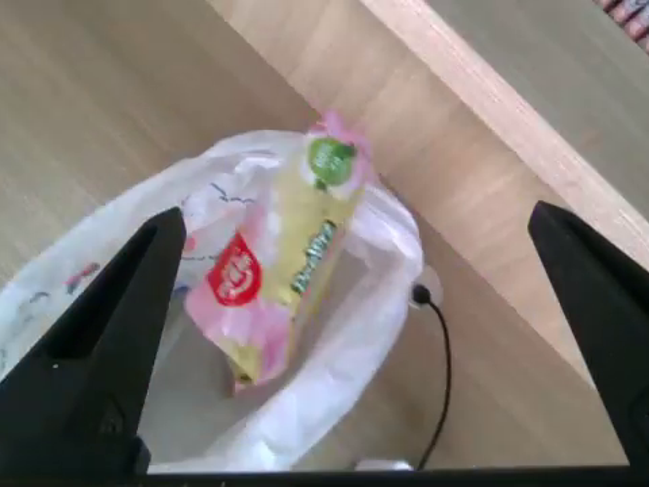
the spot at pixel x=183, y=437 depth estimate: 13.5 inches
more remote of the spot at pixel x=38, y=210 and the spot at pixel x=172, y=238: the spot at pixel x=38, y=210
the spot at pixel x=39, y=169 depth from viewpoint: 14.0 inches
